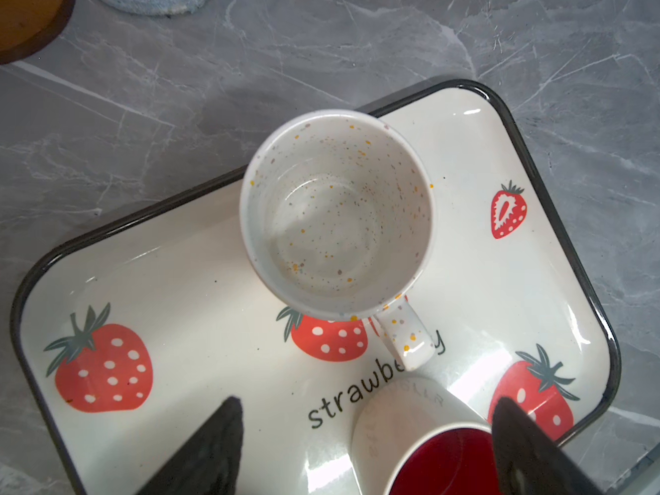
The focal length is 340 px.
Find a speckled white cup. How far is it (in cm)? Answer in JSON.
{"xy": [338, 209], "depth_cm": 24.2}
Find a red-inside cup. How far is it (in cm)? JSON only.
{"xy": [441, 477], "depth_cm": 22.9}
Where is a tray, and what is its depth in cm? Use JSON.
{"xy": [163, 271], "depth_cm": 21.8}
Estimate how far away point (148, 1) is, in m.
0.234
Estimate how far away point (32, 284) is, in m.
0.192
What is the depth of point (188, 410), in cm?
21.3
